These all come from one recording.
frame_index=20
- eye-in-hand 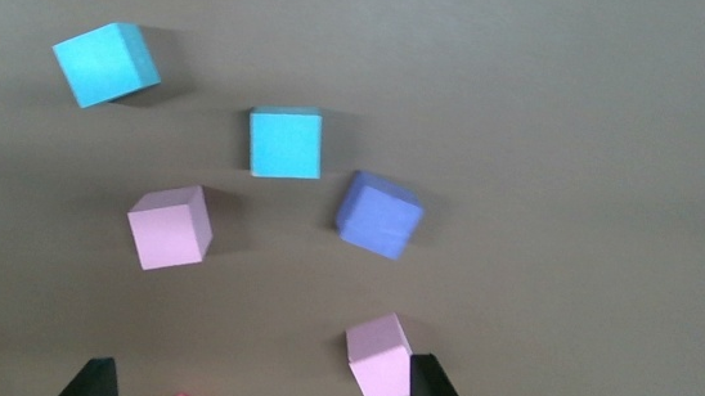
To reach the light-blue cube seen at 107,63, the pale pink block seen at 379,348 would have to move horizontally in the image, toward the left.
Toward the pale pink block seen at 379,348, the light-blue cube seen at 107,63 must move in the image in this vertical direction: down.
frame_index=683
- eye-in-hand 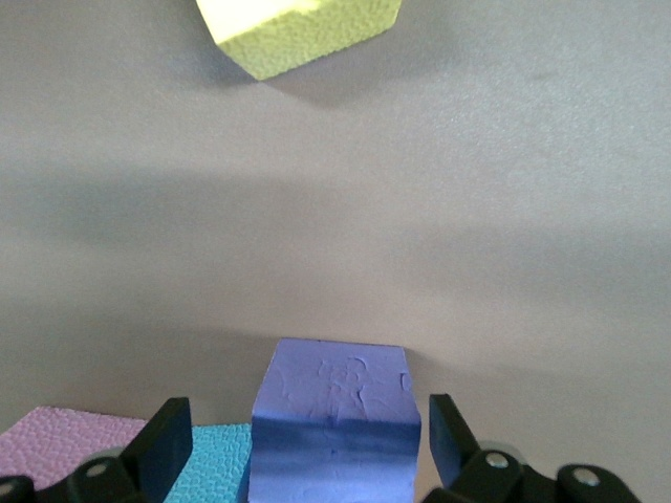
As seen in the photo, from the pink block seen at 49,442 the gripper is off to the right.
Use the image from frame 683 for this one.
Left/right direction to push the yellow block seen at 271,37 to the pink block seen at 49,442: left.
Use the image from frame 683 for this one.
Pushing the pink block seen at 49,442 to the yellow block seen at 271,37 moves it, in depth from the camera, closer
